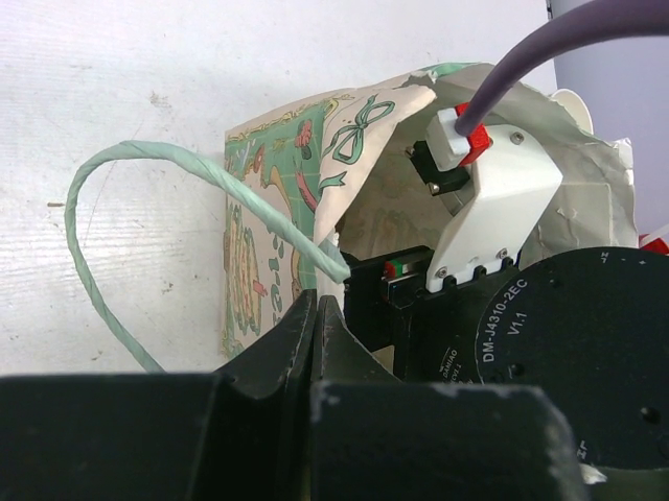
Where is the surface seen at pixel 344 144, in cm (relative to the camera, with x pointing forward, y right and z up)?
(14.7, 0.4, 4.0)

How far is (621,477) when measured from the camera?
0.088m

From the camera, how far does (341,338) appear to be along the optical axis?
9.9 cm

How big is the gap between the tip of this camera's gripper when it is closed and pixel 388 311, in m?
0.061

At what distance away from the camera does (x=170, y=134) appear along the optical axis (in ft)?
1.253

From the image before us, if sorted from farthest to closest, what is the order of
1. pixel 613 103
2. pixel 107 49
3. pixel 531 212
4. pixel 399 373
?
1. pixel 613 103
2. pixel 107 49
3. pixel 399 373
4. pixel 531 212

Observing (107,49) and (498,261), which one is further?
(107,49)

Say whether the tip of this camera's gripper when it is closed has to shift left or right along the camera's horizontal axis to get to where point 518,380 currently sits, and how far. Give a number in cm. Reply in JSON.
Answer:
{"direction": "right", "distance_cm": 5.2}

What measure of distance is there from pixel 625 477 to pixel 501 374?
0.032 m

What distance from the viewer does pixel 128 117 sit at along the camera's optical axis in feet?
1.198

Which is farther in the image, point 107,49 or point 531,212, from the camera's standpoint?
point 107,49

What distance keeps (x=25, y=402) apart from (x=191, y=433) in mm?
13

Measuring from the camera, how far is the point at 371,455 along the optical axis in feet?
0.097

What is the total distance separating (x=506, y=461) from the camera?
0.029 m

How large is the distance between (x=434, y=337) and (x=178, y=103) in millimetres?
330

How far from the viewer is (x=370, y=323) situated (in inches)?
7.68

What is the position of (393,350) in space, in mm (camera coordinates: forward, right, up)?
(223, 33, -52)

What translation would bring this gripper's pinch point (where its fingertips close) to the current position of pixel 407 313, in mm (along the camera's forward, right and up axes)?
(37, 39, -9)

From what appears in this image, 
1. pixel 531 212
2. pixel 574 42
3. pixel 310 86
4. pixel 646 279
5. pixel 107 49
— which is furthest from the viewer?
pixel 310 86

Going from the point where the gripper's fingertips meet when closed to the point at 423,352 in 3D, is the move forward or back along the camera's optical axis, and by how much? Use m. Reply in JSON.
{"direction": "forward", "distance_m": 0.044}

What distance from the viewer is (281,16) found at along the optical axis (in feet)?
1.450

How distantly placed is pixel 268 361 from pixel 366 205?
239 mm

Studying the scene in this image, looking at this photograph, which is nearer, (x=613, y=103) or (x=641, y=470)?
(x=641, y=470)

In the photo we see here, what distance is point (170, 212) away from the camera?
0.377 metres

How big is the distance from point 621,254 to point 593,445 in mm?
46

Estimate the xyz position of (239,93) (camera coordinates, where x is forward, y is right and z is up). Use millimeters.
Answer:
(415, -94, 164)

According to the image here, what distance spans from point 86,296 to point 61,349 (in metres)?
0.045
